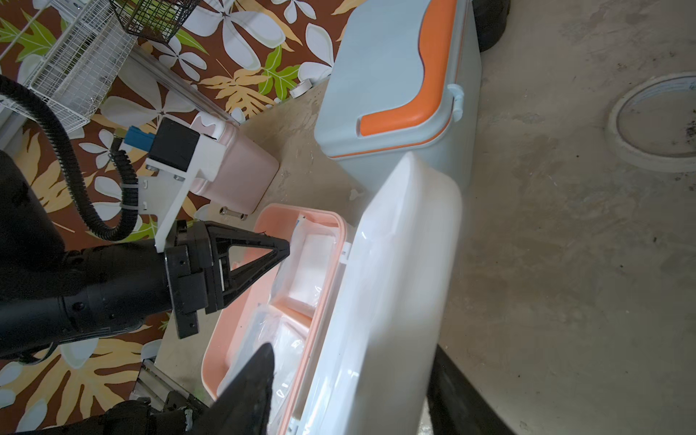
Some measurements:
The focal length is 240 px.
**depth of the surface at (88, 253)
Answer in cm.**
about 18.1 cm

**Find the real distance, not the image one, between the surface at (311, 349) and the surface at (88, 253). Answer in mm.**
about 187 mm

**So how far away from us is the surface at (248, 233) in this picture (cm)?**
about 23.3 cm

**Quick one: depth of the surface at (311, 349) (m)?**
about 0.221 m

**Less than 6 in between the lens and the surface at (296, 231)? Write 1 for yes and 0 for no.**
0

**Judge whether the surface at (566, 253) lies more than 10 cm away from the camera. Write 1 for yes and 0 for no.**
1

